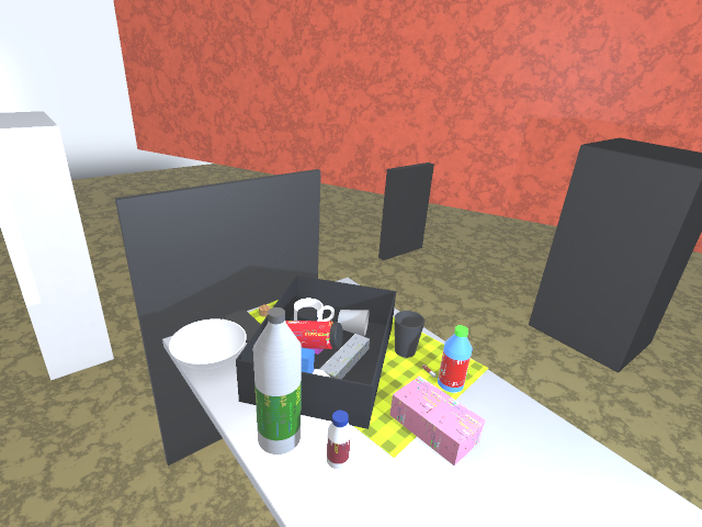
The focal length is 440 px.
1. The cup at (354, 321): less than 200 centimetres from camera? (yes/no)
Yes
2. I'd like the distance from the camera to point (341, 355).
Roughly 110.0 centimetres from the viewpoint.
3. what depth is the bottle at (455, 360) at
I'd say 101.6 centimetres.
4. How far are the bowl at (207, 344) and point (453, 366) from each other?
Roughly 63.8 centimetres.
